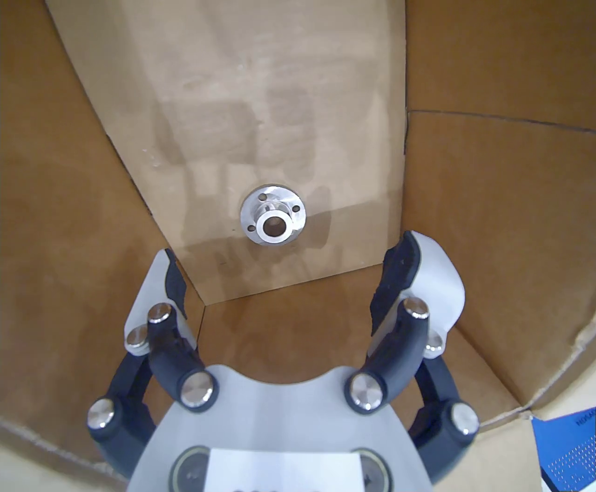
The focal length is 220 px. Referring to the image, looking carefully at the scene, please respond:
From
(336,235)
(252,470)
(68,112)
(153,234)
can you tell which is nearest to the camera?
(252,470)

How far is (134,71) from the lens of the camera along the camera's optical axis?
13.1cm

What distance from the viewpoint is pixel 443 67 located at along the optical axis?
118mm

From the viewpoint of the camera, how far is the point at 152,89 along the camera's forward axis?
13.8cm

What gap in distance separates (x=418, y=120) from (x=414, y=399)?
188 mm

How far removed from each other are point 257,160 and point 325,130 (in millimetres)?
56

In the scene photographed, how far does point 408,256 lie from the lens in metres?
0.091

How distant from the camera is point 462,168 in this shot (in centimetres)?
12.8

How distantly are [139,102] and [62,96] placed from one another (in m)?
0.041

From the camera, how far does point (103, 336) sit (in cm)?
11.3

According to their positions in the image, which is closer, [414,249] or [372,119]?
[414,249]

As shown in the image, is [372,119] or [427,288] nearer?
[427,288]

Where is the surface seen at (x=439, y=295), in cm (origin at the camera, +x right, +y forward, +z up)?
(5.4, 7.8, -2.1)

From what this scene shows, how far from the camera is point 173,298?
0.301ft

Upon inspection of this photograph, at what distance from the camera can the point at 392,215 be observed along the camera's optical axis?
8.20 inches

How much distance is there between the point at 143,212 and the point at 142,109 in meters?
0.075

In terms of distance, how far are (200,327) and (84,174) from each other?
161 mm

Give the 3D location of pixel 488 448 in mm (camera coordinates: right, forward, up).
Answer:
(116, 111, -122)

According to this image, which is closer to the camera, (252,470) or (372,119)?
(252,470)

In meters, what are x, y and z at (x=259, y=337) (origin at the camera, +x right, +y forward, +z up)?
(-0.029, 0.197, -0.088)

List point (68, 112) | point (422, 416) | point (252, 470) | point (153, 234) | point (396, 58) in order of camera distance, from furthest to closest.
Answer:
point (153, 234) → point (396, 58) → point (68, 112) → point (422, 416) → point (252, 470)

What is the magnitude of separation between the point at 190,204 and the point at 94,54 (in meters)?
0.111

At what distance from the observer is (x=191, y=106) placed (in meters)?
0.146
